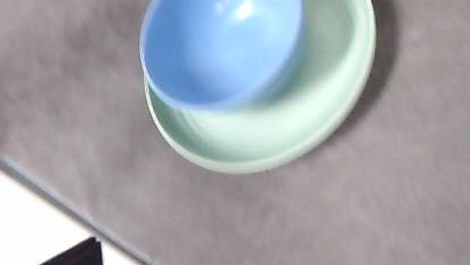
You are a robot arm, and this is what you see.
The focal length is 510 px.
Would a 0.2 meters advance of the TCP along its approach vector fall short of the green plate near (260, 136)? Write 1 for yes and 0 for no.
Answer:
1
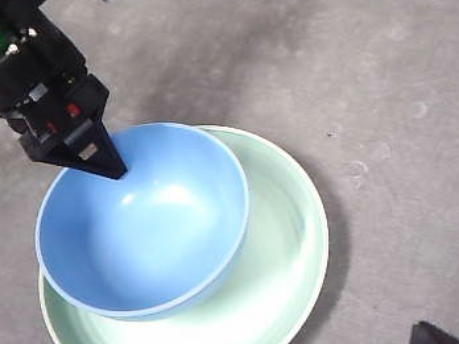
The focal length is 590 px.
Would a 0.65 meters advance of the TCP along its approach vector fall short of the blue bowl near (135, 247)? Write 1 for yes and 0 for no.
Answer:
0
